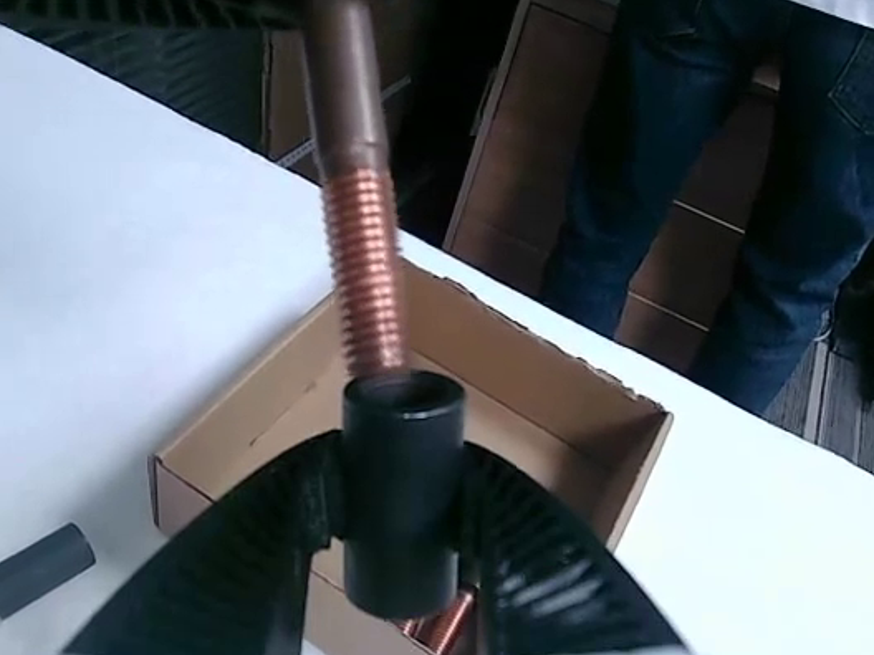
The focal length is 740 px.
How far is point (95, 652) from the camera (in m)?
0.083
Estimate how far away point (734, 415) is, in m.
0.406
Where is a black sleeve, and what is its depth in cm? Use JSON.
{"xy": [403, 449], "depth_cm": 12.3}
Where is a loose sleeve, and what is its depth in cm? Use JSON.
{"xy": [35, 568], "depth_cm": 26.1}
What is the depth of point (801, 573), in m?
0.347
